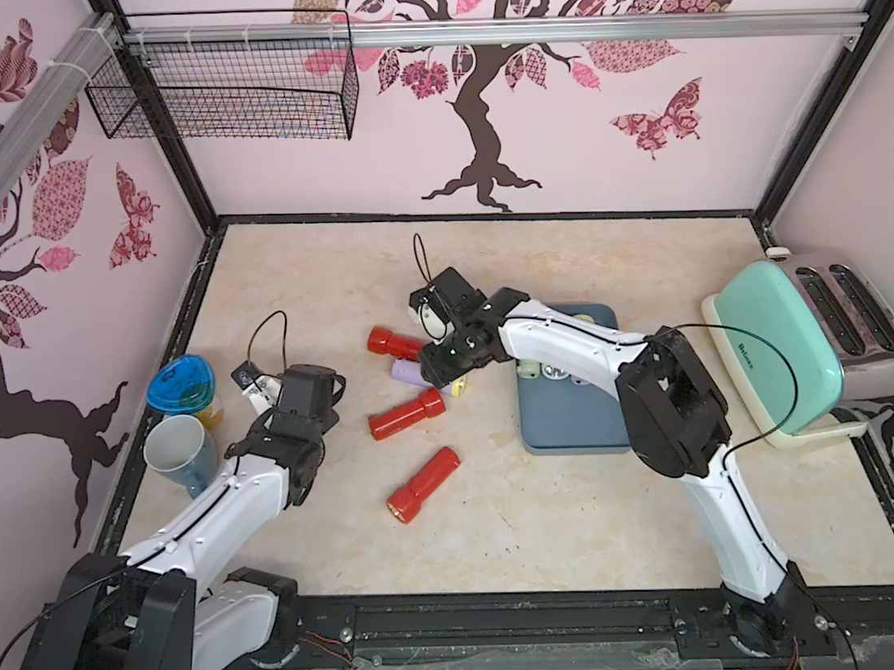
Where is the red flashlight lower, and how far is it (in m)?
(403, 507), 0.822 m
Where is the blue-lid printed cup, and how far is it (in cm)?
(184, 383), 87.9 cm
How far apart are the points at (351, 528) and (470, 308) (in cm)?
36.9
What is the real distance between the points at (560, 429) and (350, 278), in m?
0.490
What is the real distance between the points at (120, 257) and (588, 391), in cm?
80.3
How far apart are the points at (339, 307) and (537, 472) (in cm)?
46.5
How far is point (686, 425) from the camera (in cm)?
57.1
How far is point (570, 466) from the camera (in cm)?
90.0
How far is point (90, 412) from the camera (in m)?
0.888
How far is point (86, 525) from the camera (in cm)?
85.9
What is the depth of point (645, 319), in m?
1.075
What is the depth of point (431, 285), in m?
0.801
